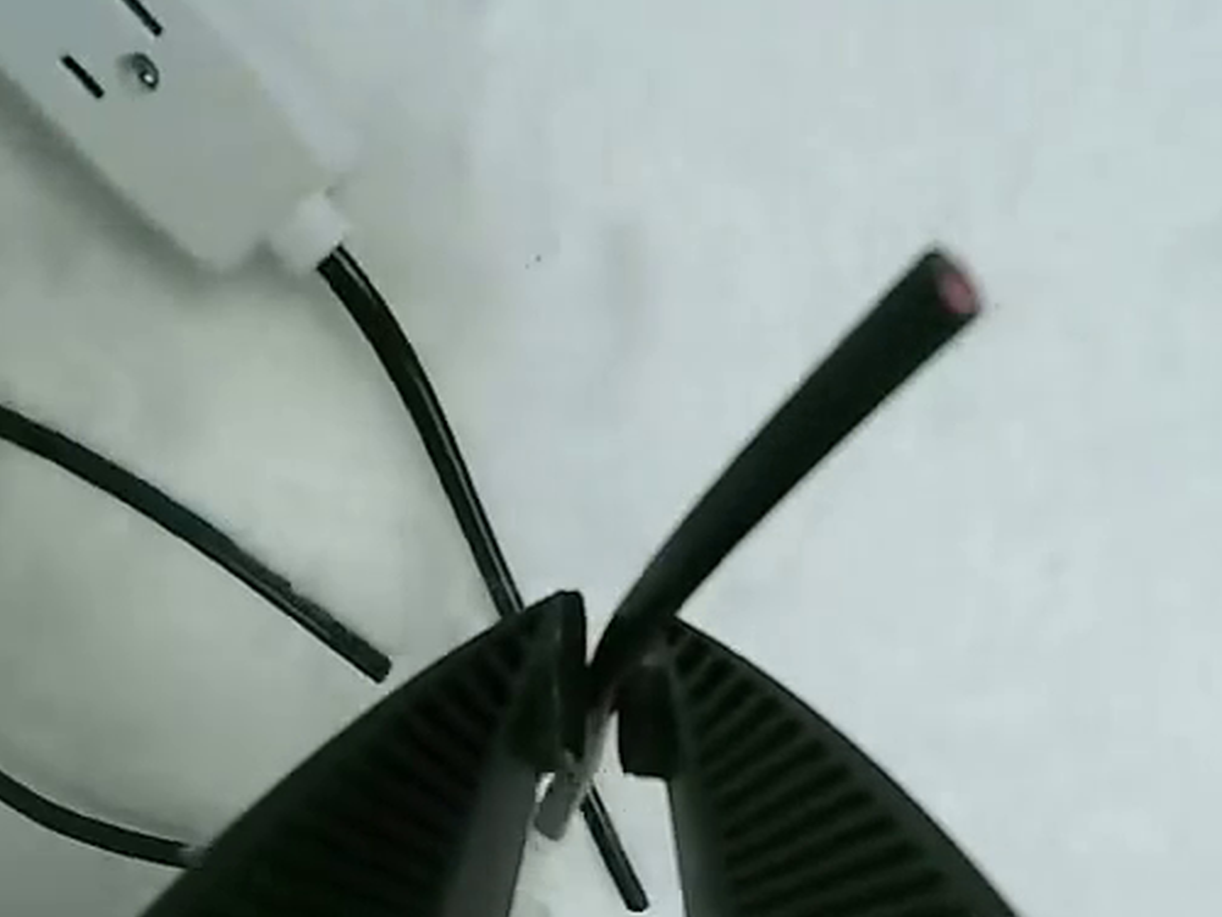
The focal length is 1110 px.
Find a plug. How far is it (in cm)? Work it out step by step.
Location: (130, 57)
Edges: (94, 164), (238, 21)
Apparent size = √((238 − 94)² + (164 − 21)²) = 203 px
Real size ≈ 2.7 cm
Depth = focal length × real size / apparent size = 1110 × 2.7 / 203 = 14.8 cm
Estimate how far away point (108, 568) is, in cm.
19.3
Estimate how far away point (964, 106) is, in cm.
16.4
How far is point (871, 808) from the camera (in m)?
0.10
